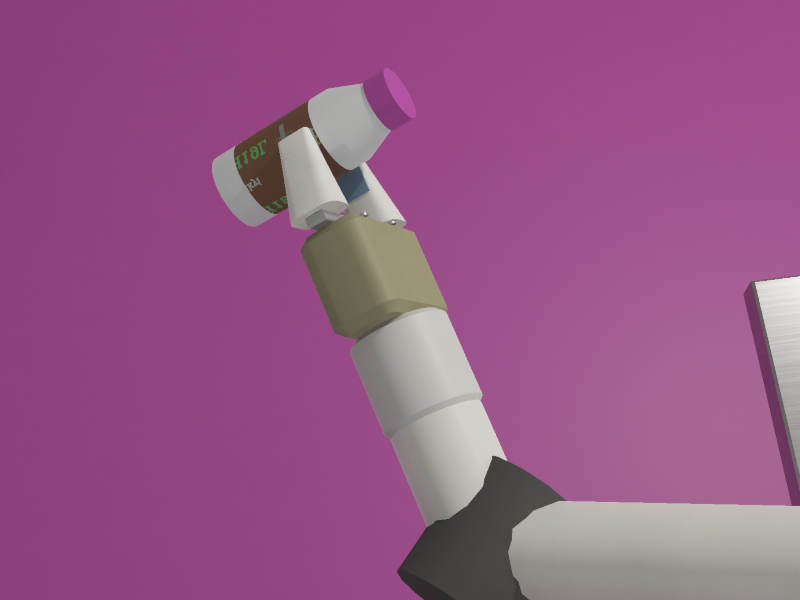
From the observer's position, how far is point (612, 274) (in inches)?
71.85

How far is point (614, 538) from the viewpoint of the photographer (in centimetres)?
69.2

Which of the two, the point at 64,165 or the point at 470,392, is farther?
the point at 64,165

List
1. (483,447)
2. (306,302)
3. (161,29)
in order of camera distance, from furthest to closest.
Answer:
1. (161,29)
2. (306,302)
3. (483,447)

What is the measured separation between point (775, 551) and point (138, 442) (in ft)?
3.92

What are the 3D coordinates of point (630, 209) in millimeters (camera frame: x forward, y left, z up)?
(1855, -283, 111)

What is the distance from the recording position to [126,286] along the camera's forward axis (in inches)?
71.70

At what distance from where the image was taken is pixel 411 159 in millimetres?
1879

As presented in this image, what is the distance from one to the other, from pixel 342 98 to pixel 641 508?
259 mm

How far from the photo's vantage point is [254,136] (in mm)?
804

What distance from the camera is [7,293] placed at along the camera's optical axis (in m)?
1.82

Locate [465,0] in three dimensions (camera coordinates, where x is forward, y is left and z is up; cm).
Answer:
(195.9, -8.5, 38.8)

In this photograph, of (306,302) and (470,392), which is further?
(306,302)

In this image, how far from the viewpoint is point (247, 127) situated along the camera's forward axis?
189.5cm

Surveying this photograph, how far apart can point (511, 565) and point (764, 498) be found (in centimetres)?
108.3

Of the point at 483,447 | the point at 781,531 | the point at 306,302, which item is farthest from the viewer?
the point at 306,302

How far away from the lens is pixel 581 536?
70.0 cm

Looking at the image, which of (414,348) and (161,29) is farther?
(161,29)

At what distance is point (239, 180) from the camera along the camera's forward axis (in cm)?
79.8

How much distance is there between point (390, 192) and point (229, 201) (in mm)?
1067

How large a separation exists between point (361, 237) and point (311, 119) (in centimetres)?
7.6

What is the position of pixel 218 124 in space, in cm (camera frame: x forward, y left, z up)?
(189.7, 22.8, 22.0)

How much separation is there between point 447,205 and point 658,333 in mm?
300
